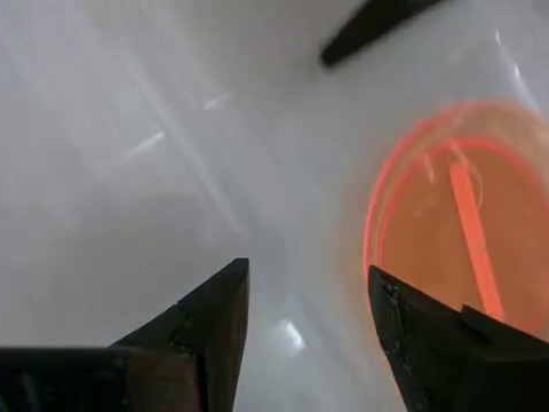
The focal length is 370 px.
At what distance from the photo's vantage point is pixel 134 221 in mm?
152

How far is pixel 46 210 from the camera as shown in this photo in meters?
0.141

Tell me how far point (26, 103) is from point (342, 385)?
185 mm

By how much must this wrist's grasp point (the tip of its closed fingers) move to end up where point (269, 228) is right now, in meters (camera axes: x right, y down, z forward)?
(-0.011, -0.009, 0.061)

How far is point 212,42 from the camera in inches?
6.46

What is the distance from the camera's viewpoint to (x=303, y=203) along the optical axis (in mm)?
176

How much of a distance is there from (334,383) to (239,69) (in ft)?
0.510

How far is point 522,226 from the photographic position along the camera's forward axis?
208mm

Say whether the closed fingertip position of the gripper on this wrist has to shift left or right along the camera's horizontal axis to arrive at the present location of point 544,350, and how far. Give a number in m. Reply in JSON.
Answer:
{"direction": "right", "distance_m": 0.034}

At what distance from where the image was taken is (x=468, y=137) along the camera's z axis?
0.662ft

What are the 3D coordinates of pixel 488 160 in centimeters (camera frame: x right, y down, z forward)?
(11.7, -2.5, 20.3)

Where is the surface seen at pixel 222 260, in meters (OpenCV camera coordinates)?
(-0.023, 0.024, 0.163)

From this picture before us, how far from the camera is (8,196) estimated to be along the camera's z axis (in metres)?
0.138

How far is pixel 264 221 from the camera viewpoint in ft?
0.557

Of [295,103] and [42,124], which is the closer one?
[42,124]

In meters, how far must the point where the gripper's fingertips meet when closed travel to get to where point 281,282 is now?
0.065

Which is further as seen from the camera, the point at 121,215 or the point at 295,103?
the point at 295,103

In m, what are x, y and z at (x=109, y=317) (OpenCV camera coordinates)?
(-0.067, 0.045, 0.148)

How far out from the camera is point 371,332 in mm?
186

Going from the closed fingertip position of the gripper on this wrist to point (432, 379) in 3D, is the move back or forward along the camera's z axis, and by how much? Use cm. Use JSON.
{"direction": "back", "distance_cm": 3.8}

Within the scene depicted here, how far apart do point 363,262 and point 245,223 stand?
0.208 feet

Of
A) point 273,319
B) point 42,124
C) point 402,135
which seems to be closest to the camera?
point 42,124

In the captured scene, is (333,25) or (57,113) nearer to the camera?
(57,113)

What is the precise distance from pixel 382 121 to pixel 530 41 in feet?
0.387

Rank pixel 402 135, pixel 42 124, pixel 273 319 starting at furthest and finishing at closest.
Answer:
1. pixel 402 135
2. pixel 273 319
3. pixel 42 124

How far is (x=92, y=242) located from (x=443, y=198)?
0.170m

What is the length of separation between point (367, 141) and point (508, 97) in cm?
9.8
